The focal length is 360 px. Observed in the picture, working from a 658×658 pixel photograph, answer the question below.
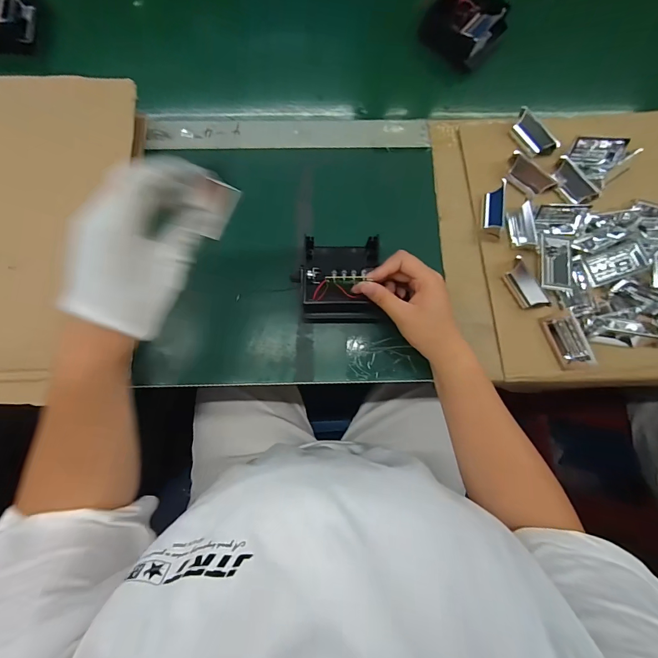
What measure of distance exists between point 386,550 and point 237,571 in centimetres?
9.7

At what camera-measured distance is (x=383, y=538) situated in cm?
25.3

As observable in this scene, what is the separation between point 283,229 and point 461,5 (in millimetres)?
387

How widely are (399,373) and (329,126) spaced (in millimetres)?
329

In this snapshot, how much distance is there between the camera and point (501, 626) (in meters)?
0.22

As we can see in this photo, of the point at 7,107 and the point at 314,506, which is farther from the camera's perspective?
the point at 7,107

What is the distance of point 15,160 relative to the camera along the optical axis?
0.49m

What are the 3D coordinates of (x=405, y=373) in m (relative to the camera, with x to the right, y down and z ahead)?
(0.086, 0.049, 0.418)

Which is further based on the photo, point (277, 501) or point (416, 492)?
point (416, 492)

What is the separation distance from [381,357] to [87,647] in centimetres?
32.7

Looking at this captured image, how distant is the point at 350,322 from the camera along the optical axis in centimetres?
43.1

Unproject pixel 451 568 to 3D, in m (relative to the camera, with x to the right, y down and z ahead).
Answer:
(0.078, 0.154, 0.242)

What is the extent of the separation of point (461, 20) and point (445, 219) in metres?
0.30

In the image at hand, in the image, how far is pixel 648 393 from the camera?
692mm

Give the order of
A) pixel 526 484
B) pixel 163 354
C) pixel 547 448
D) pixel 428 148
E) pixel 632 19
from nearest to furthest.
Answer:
pixel 526 484, pixel 163 354, pixel 428 148, pixel 632 19, pixel 547 448

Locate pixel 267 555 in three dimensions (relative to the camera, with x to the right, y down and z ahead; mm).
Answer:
(-40, 144, 234)

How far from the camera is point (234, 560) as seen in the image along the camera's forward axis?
232 millimetres

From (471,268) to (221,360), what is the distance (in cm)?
33.3

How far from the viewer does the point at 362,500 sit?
0.920 feet

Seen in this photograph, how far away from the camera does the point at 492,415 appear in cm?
37.7

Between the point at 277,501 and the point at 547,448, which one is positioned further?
the point at 547,448

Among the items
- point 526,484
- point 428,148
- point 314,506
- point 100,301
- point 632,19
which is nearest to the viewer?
point 100,301

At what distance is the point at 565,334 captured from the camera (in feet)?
1.43
